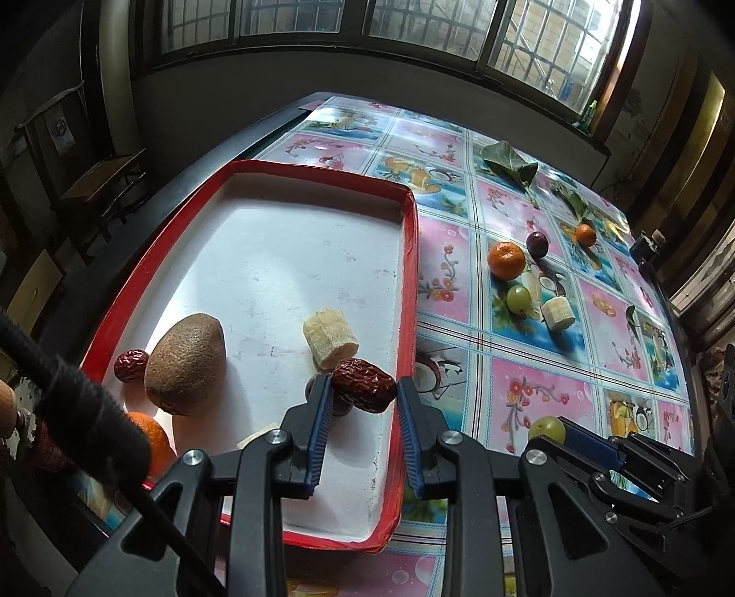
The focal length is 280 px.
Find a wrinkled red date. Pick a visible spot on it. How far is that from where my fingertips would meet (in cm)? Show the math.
Where the fingertips would meet: pixel (364, 384), depth ≈ 13.1 cm
Wrinkled red date: pixel (361, 384), depth ≈ 11.6 cm
Forward = object depth - fingertip depth = 11.6 - 13.1 = -1.5 cm
Right of the fingertips ≈ -0.1 cm
Down from the fingertips ≈ -0.4 cm
Total distance = √(forward² + right² + down²) = √((-1.5)² + (-0.1)² + (-0.4)²) = 1.6 cm
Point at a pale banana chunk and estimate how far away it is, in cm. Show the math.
Position in the image: (330, 339)
Edge pixels: (310, 348), (349, 327)
Apparent span = √((349 - 310)² + (348 - 327)²) = 44 px
Actual span ≈ 2.6 cm
Depth = focal length × actual span / apparent span = 280 × 2.6 / 44 = 16.5 cm
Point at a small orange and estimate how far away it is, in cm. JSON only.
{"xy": [506, 260], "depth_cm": 23.1}
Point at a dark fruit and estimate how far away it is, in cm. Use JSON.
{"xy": [537, 243], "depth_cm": 27.2}
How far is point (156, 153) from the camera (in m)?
1.236
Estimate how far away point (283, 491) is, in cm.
6.4
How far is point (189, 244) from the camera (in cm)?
21.5
